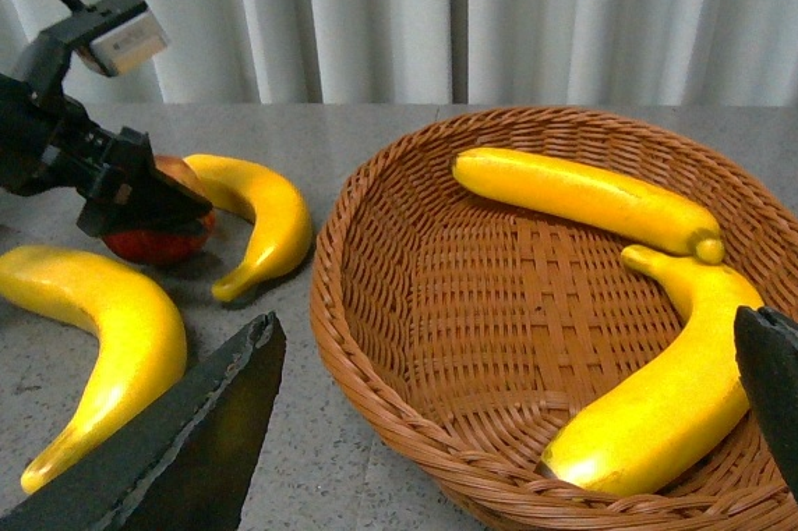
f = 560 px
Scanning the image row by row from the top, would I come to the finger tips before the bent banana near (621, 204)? no
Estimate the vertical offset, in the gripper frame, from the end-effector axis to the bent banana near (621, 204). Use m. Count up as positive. -0.110
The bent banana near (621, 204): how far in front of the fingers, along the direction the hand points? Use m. 0.235
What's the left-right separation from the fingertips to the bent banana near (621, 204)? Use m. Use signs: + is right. 0.104
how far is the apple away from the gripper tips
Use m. 0.315
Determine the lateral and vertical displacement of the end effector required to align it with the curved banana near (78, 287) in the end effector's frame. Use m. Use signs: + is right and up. (-0.214, -0.125)
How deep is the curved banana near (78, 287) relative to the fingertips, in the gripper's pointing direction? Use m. 0.166
